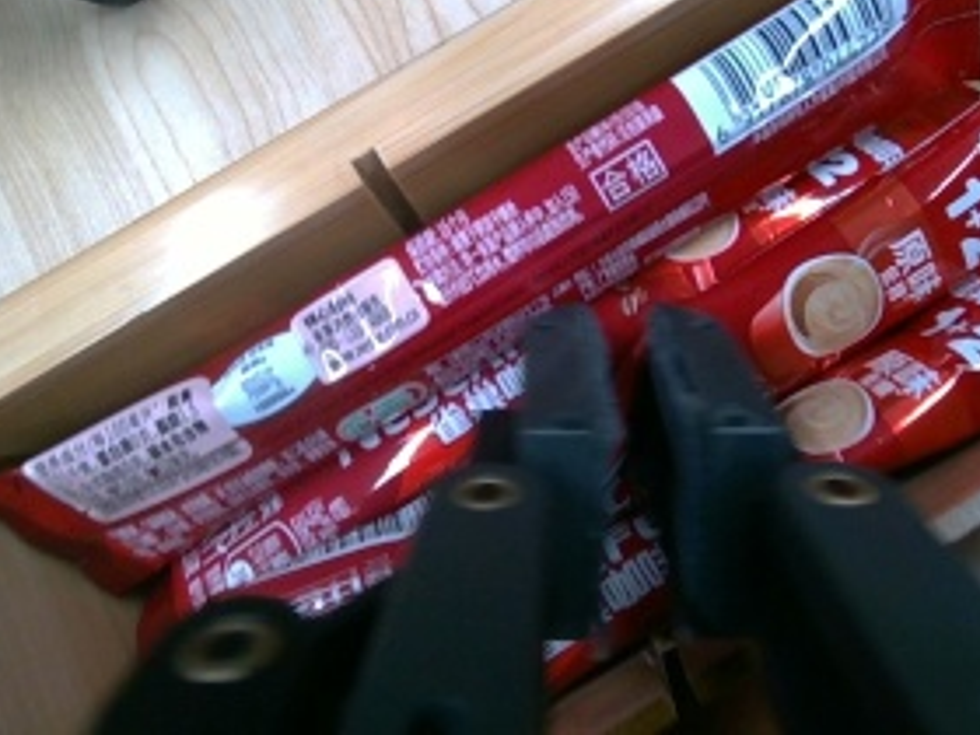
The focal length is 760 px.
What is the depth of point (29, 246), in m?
0.18
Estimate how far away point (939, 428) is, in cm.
9.3
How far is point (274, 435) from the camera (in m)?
0.10
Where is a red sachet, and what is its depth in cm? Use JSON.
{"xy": [313, 393], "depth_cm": 10.0}
